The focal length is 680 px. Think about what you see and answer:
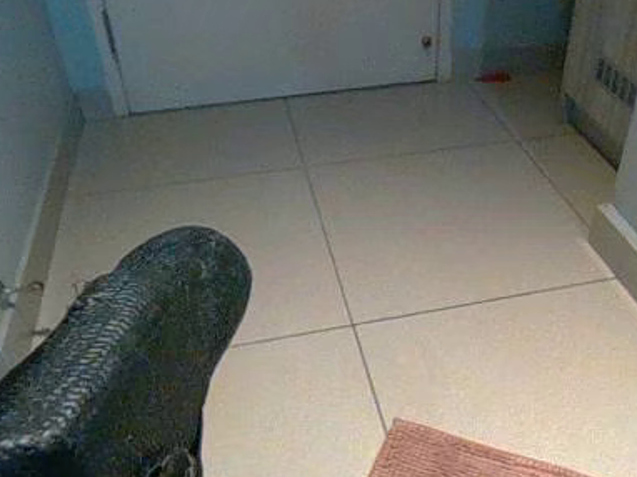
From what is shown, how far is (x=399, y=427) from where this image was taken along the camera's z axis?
957 mm

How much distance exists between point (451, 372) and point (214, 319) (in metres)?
0.973

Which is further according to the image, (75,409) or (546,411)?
(546,411)

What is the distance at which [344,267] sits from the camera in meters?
1.200

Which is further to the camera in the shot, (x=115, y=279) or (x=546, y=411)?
(x=546, y=411)

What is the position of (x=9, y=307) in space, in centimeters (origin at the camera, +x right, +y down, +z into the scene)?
(-44.8, 10.0, 105.0)

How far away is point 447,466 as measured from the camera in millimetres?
909

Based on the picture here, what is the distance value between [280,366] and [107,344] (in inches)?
39.21

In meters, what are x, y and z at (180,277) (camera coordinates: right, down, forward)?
(-0.016, 0.005, 0.084)

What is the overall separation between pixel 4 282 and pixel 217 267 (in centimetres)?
105.8

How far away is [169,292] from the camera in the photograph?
80mm

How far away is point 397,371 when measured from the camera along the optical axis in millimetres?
1026

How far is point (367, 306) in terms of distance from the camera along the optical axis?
1128 millimetres

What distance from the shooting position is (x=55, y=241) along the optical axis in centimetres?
129.1

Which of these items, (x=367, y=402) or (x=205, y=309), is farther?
(x=367, y=402)

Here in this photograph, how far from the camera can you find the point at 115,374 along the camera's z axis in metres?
0.067

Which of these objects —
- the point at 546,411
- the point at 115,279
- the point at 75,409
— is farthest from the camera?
the point at 546,411

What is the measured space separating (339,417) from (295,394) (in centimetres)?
7.5

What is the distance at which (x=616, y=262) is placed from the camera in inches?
45.33

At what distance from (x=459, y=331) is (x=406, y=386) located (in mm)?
137

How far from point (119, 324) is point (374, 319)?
3.432 ft

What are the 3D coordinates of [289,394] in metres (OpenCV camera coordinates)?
(-0.040, 0.226, 1.008)

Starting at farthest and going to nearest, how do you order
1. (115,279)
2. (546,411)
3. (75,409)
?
(546,411)
(115,279)
(75,409)
